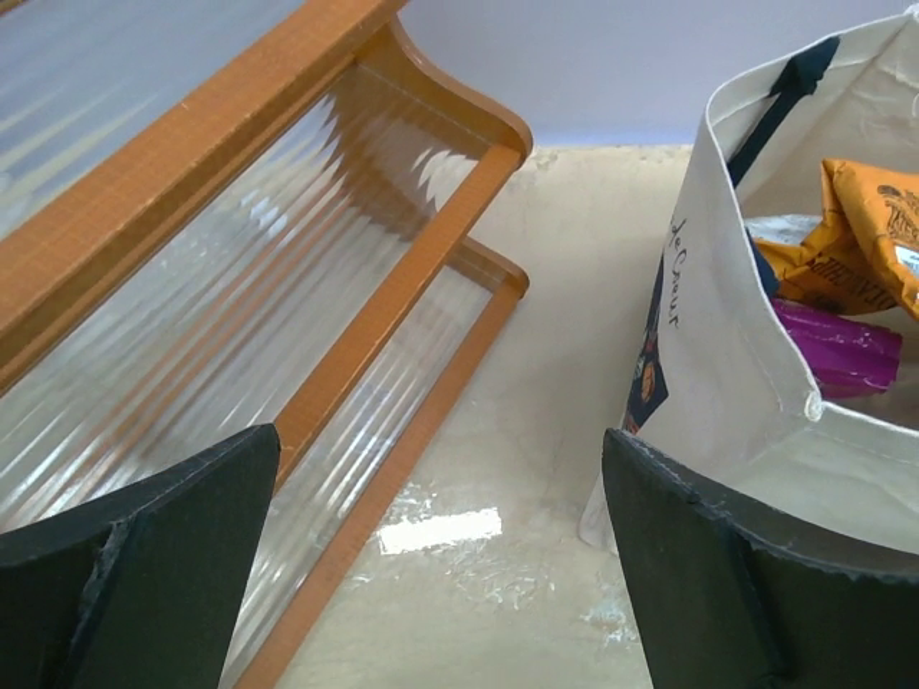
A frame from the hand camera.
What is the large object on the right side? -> An open white bag
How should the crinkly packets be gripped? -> Gently, without crushing them
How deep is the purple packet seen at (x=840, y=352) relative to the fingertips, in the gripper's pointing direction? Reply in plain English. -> Along where the gripper points, the separation between its tips and the purple packet seen at (x=840, y=352) is 14.7 centimeters.
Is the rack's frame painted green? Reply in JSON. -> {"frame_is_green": false, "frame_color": "brown"}
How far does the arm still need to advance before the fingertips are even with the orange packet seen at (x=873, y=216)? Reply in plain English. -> The approach depth from the fingertips to the orange packet seen at (x=873, y=216) is about 15.6 centimeters.
